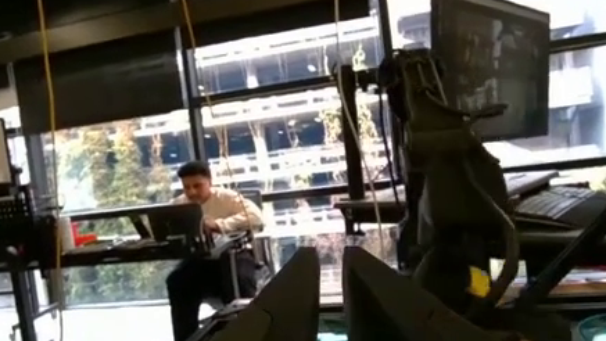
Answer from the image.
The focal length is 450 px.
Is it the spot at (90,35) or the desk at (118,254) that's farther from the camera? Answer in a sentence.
Out of the spot at (90,35) and the desk at (118,254), the one further from the camera is the spot at (90,35).

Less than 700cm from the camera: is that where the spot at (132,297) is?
Yes.

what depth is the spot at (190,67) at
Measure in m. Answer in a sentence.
From the lens, the spot at (190,67) is about 3.362m away.

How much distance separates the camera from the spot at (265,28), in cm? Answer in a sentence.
The spot at (265,28) has a depth from the camera of 328.8cm.

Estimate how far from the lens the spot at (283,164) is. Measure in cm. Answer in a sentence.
The distance between the lens and the spot at (283,164) is 335.5cm.

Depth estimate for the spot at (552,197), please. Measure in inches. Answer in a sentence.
In camera coordinates, the spot at (552,197) has a depth of 47.2in.

